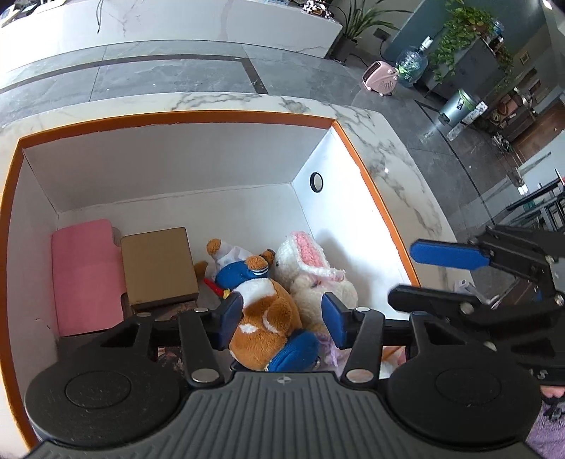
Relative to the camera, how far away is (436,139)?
65.30 inches

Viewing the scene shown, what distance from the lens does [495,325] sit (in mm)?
87

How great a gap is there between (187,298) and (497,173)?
338.1cm

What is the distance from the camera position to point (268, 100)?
15.40 inches

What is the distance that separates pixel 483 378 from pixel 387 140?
1.725 feet

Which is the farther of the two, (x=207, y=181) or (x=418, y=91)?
(x=418, y=91)

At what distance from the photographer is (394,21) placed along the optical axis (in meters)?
1.448

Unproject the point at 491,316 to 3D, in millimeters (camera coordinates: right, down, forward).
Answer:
(99, 38, 92)

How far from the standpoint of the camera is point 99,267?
0.586 ft

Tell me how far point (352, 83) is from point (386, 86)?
25.2 cm

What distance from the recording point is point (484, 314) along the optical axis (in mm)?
95

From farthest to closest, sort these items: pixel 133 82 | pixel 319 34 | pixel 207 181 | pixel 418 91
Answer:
pixel 418 91
pixel 319 34
pixel 133 82
pixel 207 181

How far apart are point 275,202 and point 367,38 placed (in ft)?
7.048

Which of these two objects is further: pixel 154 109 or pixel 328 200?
pixel 154 109

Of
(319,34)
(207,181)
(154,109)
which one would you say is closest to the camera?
(207,181)

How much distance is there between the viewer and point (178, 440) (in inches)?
1.38

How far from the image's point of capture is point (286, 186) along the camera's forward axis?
317mm

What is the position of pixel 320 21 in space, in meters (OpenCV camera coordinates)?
(0.220, -1.293, 1.191)

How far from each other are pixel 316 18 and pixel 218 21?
58.2 cm

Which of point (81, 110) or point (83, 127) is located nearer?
point (83, 127)

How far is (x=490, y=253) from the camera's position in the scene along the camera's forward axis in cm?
13.7

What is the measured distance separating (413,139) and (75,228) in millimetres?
1723

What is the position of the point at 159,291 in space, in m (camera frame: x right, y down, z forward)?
(-0.090, 0.040, 0.173)
